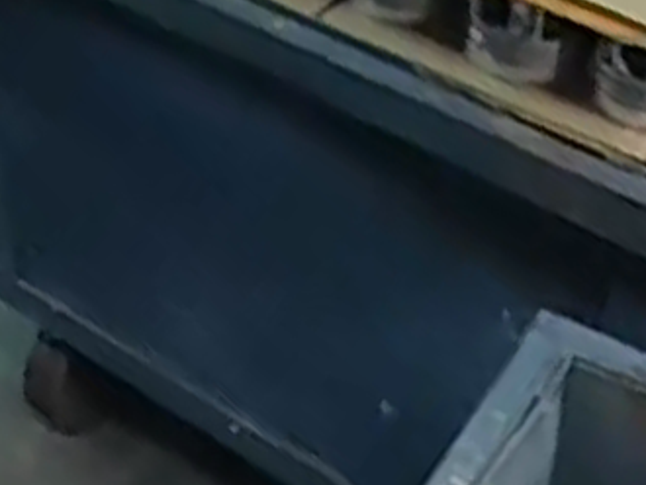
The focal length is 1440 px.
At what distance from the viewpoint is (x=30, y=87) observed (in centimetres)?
123.8

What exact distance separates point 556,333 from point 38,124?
63.6 cm

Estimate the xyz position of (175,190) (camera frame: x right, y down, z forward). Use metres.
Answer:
(-0.129, -0.045, 1.253)

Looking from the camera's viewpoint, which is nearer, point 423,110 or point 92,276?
point 423,110

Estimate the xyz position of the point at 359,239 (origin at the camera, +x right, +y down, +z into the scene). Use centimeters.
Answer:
(2.9, -0.3, 117.3)

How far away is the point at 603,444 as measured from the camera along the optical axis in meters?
0.788

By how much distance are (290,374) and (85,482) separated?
1.237 ft

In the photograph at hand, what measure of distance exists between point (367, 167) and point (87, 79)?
260 mm

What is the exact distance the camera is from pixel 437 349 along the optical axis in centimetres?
118.6

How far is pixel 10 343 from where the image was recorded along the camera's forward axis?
2026 millimetres

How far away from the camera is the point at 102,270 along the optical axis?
4.441 ft

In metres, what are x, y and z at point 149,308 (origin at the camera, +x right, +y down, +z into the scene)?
(-0.163, 0.061, 1.352)

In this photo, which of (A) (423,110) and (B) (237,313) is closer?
(A) (423,110)

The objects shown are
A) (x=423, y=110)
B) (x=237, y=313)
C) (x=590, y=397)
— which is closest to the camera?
(x=590, y=397)

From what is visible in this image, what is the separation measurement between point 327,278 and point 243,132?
0.147 metres

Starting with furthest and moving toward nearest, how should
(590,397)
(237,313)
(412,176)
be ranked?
1. (237,313)
2. (412,176)
3. (590,397)

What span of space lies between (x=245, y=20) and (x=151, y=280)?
399 millimetres

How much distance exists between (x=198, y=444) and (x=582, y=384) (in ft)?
2.377

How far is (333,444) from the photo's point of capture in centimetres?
128.9

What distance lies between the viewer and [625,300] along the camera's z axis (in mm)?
944

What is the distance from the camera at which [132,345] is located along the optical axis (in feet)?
4.553

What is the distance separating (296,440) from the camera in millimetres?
1311

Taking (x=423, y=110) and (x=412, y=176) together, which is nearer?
(x=423, y=110)
